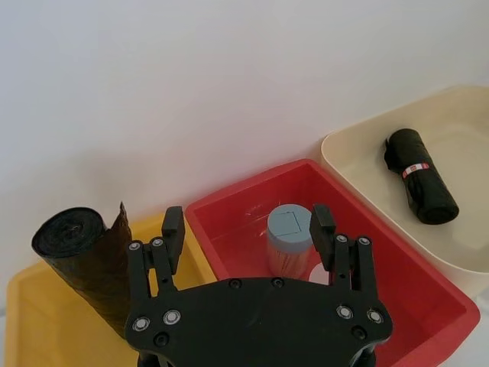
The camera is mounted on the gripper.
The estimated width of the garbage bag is 47 mm.
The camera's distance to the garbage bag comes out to 409 mm.
